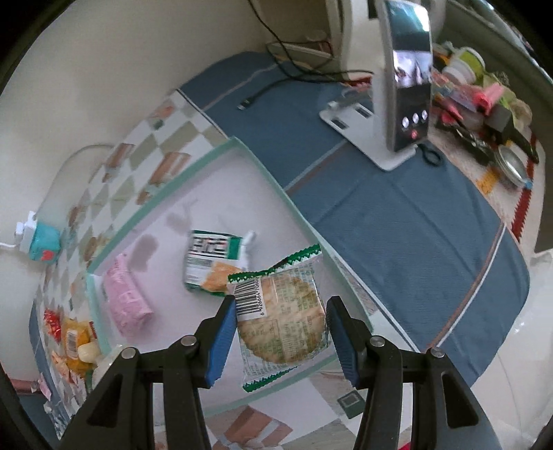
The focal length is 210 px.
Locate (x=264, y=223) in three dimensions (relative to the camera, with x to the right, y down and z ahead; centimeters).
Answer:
(-1.5, -1.9, 20.3)

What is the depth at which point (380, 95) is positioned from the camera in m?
0.132

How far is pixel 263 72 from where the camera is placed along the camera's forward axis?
28.6cm

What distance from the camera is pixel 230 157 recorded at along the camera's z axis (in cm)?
22.6

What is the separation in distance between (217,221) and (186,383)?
0.593ft

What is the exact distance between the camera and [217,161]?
0.733 ft

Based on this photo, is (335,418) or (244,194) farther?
(244,194)

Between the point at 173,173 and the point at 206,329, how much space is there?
0.245 meters

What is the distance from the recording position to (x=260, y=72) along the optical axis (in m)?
0.288

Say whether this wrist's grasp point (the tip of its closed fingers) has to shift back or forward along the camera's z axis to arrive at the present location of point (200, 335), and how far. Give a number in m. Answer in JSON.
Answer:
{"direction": "back", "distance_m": 0.051}

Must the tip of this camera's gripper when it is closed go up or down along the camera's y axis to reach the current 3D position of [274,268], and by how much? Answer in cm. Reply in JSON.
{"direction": "up", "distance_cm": 2.2}

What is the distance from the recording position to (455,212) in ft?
0.547

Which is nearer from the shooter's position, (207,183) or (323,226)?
(323,226)

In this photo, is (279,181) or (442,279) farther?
(279,181)

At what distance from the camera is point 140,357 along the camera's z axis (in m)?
0.063

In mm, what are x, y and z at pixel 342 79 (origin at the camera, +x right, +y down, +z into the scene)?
(94, -249, 240)

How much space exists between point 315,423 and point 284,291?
0.460ft

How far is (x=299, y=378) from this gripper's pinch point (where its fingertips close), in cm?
6.7

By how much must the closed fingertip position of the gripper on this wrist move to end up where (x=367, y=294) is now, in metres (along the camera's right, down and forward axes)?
(0.074, 0.007, 0.040)

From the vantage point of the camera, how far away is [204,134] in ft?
0.855

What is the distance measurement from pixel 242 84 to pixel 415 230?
0.341m

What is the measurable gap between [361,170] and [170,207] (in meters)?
0.224

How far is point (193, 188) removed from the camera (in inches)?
9.22

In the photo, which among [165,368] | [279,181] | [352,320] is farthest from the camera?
[279,181]

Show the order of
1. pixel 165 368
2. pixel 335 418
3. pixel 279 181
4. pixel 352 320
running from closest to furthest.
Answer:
pixel 165 368
pixel 352 320
pixel 335 418
pixel 279 181

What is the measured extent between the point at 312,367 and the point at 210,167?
0.744 ft

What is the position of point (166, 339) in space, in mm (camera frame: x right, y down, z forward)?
(-124, 104, 192)
